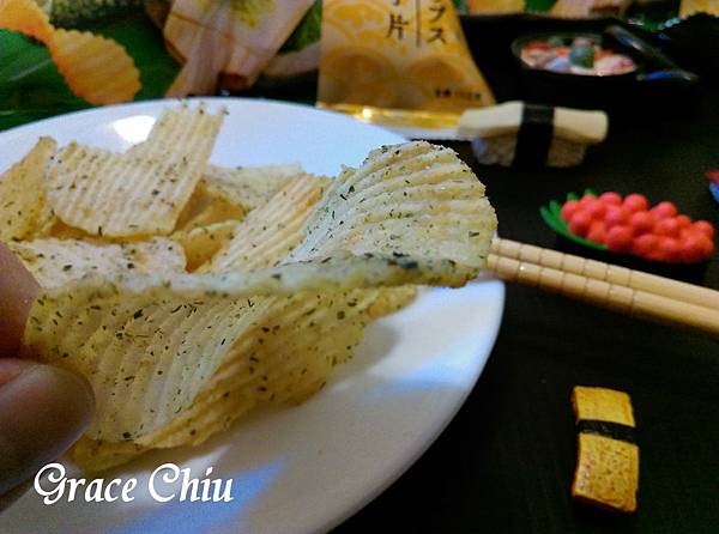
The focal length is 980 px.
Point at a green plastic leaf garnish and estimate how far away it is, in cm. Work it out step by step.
Position in the image: (561, 223)
Endpoints: (549, 204), (605, 249)
Span in pixels = √((605 - 549)² + (249 - 204)²) = 72 px
True span ≈ 1.9 cm
Depth = focal length × true span / span in pixels = 980 × 1.9 / 72 = 25.9 cm
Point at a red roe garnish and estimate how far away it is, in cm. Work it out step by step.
Position in the image: (640, 228)
Endpoints: (561, 210), (714, 247)
Span in pixels = √((714 - 561)² + (247 - 210)²) = 157 px
True span ≈ 4.0 cm
Depth = focal length × true span / span in pixels = 980 × 4.0 / 157 = 25.0 cm
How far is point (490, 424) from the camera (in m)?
0.201
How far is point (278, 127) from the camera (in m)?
0.266
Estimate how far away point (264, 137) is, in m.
0.264
